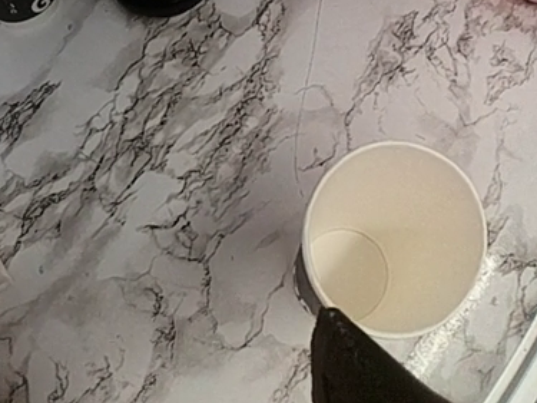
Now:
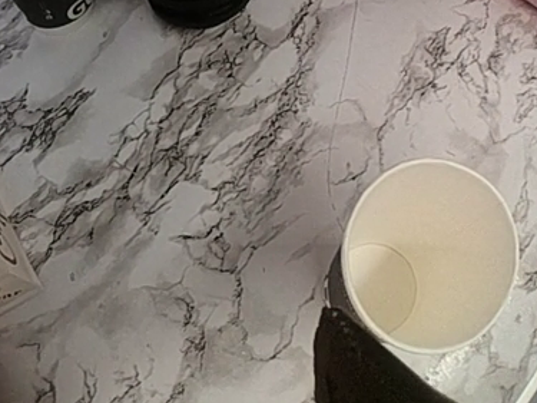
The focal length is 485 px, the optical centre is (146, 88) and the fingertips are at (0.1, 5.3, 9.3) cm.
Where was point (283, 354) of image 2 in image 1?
[254, 342]
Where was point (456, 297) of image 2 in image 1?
[425, 281]
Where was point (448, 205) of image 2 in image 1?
[414, 188]
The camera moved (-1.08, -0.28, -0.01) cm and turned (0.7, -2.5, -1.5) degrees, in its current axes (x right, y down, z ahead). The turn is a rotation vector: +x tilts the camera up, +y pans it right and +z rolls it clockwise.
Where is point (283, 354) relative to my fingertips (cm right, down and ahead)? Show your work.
Match in image 1: (254, 342)
Lens distortion: too large to triangulate
Estimated depth ~ 25.5 cm
Right of the camera ~ 8.3 cm
Down from the camera ~ 16.1 cm
Offset = (right, down, depth) - fingertips = (8.3, 16.1, 25.5) - (0.1, 5.3, 9.3) = (8.2, 10.8, 16.2) cm
Would the fingertips close on that exact spot? no
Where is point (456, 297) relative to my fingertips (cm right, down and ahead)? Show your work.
Match in image 1: (425, 281)
Lens distortion: too large to triangulate
Estimated depth ~ 19.3 cm
Right of the camera ~ 15.5 cm
Down from the camera ~ 10.4 cm
Offset = (right, down, depth) - fingertips = (15.5, 10.4, 19.3) - (0.1, 5.3, 9.3) = (15.4, 5.1, 10.0) cm
Would the fingertips close on that exact spot? no
